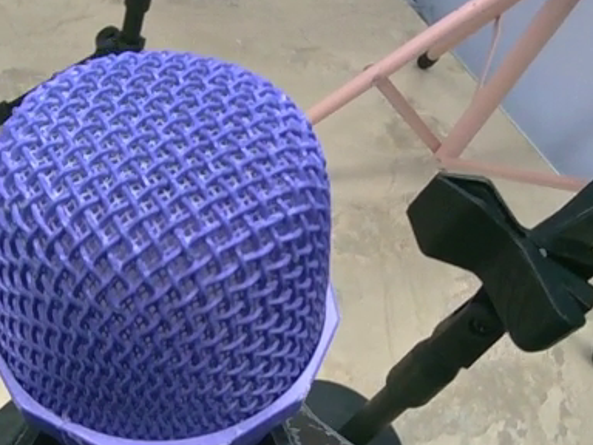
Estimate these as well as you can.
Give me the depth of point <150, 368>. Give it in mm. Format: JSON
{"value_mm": 77}
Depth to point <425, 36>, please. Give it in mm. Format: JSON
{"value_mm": 500}
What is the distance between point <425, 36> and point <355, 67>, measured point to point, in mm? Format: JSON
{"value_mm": 261}
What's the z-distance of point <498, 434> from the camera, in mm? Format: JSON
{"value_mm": 503}
